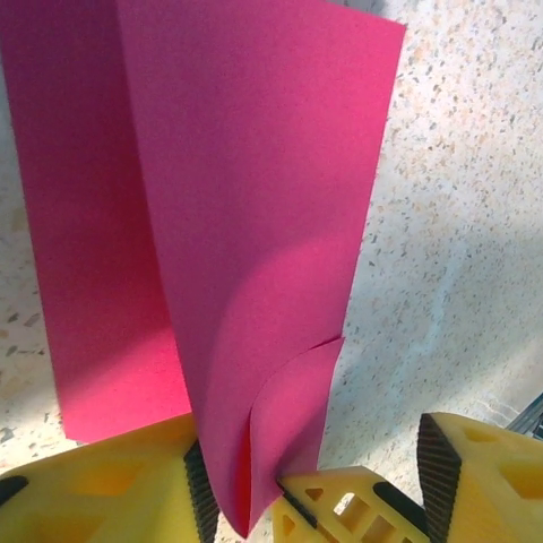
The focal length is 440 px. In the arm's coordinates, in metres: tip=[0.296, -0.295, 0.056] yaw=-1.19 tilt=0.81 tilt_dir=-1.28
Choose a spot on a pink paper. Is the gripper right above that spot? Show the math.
Pink paper: at (119, 379)
Where the gripper would land: (221, 352)
Error right in the image ≈ -0.024 m
Error up in the image ≈ 0.002 m
Image right, in the arm's axes = (cos(yaw), sin(yaw)) = (cos(-1.19), sin(-1.19)) = (0.372, -0.928)
Image up, in the arm's axes = (-sin(yaw), cos(yaw)) = (0.928, 0.372)
Move = error right × image right + error up × image up = -0.024 × (0.372, -0.928) + 0.002 × (0.928, 0.372) = (-0.007, 0.023) m
New position = tip + move = (0.296, -0.295) + (-0.007, 0.023) = (0.289, -0.272) m
Distance to move = √((-0.007)² + 0.023²) = 0.024 m
Lined up (within 0.02 m)? 0.024 ≥ 0.02, so no
